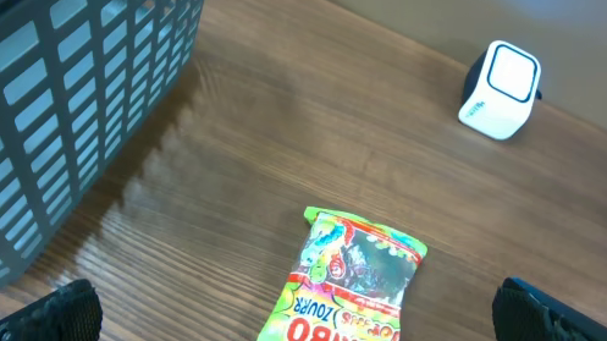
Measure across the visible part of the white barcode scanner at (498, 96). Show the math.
True size: about 14.1 cm
Endpoints: (481, 131), (522, 49)
Size in the image = sqrt((522 - 481)^2 + (131 - 49)^2) = 92 px
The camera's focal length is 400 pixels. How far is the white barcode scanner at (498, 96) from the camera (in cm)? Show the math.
Distance = focal length * true size / size in the image = 400 * 14.1 / 92 = 61.3 cm
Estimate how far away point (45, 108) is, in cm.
22.1
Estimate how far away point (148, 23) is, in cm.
29.4
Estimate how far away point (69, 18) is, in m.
0.196
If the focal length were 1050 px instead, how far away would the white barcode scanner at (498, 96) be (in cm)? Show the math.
Distance = focal length * true size / size in the image = 1050 * 14.1 / 92 = 160.9 cm
